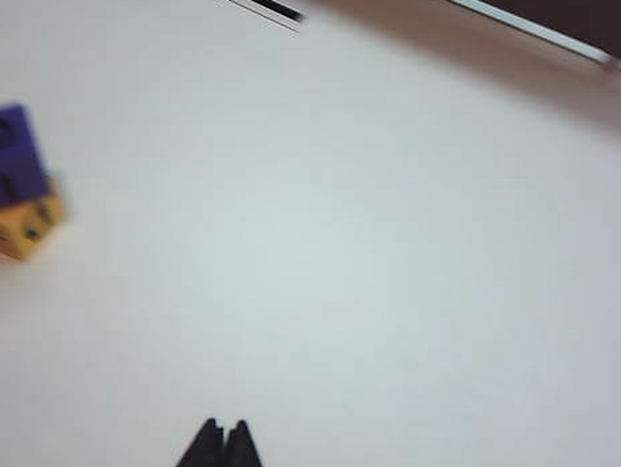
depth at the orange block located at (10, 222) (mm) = 428
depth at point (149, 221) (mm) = 505
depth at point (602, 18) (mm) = 640
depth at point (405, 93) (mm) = 629
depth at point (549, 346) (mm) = 486
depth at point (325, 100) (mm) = 611
